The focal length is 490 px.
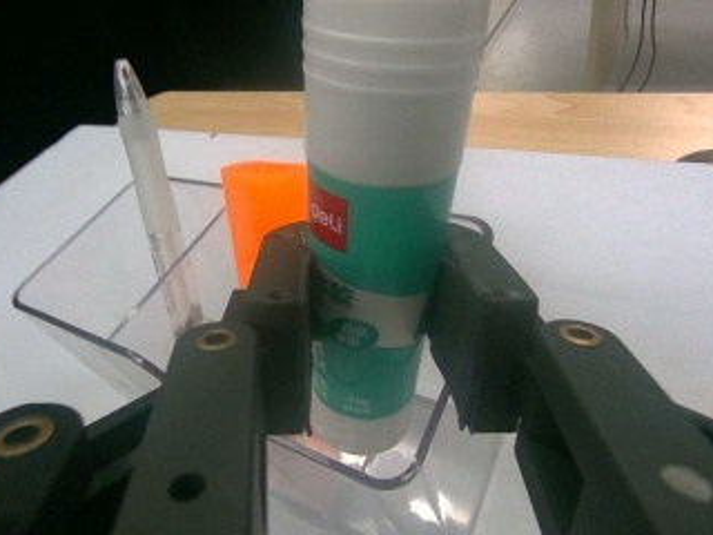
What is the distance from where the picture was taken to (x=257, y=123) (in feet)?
1.463

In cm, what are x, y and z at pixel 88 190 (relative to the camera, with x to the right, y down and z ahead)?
(-22.6, -6.5, 39.7)

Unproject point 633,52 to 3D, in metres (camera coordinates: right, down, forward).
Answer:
(0.850, -0.661, 1.514)

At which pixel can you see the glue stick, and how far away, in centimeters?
(382, 224), 8.1 centimeters

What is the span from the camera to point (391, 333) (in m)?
0.093

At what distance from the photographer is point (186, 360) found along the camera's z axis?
0.065 metres

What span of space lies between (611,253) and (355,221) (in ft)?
0.610

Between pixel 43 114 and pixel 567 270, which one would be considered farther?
pixel 43 114

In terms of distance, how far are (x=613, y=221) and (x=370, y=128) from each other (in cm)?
20.6

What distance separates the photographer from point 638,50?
1513 mm

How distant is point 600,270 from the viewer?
22.1cm

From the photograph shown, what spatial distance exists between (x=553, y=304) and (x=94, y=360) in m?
0.180

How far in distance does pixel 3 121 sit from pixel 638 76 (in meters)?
1.617

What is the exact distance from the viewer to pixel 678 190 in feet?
0.796

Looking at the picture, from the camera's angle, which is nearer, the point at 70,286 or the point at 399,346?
the point at 399,346

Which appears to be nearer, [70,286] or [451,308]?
[451,308]

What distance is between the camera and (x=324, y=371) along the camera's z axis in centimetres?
10.2

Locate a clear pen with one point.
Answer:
(154, 201)

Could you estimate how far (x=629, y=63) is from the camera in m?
1.505

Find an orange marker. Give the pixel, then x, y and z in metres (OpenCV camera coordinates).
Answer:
[261, 206], at (-0.025, -0.016, 0.126)
